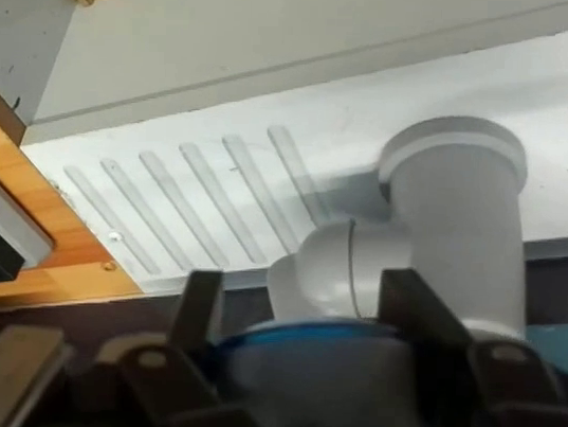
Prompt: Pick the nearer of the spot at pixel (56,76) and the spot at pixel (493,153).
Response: spot at pixel (493,153)

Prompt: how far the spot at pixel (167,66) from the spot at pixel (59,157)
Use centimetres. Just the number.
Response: 5.9

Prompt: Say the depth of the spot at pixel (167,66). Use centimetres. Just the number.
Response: 30.7

